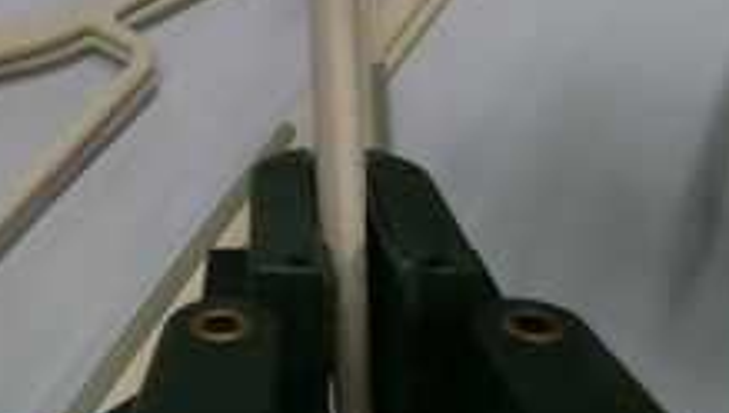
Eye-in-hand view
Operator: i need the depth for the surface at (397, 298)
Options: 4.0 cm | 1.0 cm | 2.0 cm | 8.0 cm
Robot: 8.0 cm
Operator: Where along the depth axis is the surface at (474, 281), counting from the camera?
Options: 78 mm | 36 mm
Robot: 78 mm
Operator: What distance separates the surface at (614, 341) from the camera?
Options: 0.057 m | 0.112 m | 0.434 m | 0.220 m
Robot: 0.220 m
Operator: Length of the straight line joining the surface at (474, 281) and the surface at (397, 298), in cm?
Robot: 0.8 cm
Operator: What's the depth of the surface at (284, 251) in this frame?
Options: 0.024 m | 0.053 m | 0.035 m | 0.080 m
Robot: 0.080 m
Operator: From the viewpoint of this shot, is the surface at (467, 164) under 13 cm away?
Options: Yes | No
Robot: No
